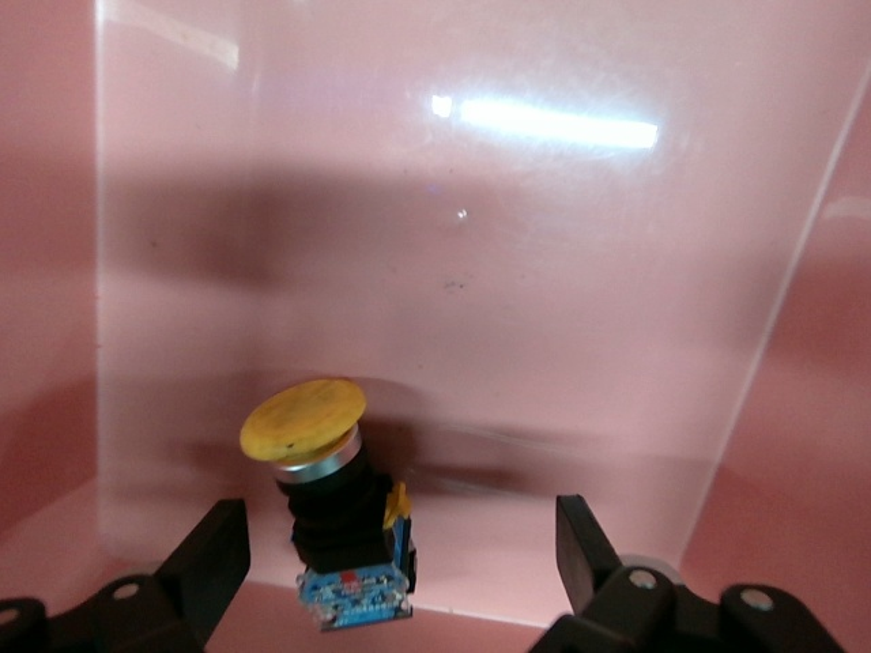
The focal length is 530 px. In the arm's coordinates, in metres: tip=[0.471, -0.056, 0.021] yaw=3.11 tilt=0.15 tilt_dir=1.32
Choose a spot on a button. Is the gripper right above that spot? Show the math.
Button: at (334, 510)
Where the gripper would land: (406, 499)
Offset right in the image ≈ -0.020 m
Offset up in the image ≈ 0.005 m, ignoring height (the point only appears below the landing spot because of the viewpoint)
Image right, in the arm's axes = (cos(yaw), sin(yaw)) = (cos(3.11), sin(3.11)) = (-1.000, 0.032)
Image up, in the arm's axes = (-sin(yaw), cos(yaw)) = (-0.032, -1.000)
Move = offset right × image right + offset up × image up = -0.020 × (-1.000, 0.032) + 0.005 × (-0.032, -1.000) = (0.020, -0.006) m
New position = tip + move = (0.471, -0.056) + (0.020, -0.006) = (0.491, -0.062) m
Distance to move = √(0.020² + (-0.006)²) = 0.021 m
Lined up (within 0.02 m)? 0.021 ≥ 0.02, so no
